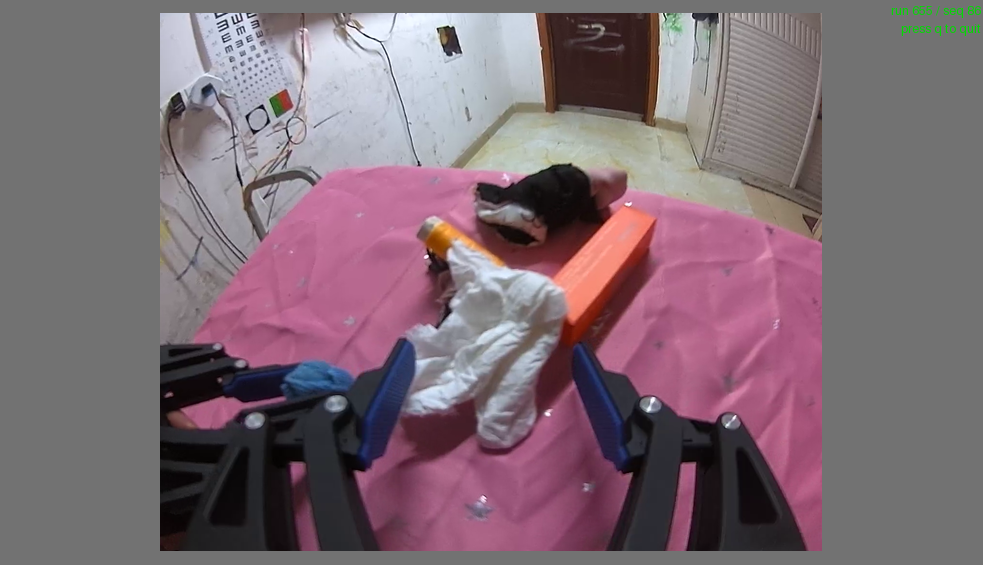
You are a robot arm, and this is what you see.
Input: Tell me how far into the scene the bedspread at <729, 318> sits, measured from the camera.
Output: 5.1 in
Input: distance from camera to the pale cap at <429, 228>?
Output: 6.1 in
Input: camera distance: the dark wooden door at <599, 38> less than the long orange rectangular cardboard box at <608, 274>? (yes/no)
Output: no
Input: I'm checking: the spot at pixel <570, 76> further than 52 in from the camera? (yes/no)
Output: yes
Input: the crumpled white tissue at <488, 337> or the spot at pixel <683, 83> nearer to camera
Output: the crumpled white tissue at <488, 337>
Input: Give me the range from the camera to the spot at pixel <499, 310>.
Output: 4.8 in
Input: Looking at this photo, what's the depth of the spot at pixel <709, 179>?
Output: 53.8 in
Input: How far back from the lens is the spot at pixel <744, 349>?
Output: 4.6 in
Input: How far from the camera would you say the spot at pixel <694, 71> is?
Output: 50.1 in
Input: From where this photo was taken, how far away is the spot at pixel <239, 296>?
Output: 7.9 in
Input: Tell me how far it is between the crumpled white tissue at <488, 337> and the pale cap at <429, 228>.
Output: 2.8 in
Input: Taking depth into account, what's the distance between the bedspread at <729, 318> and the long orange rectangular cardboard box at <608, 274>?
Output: 3.3 in
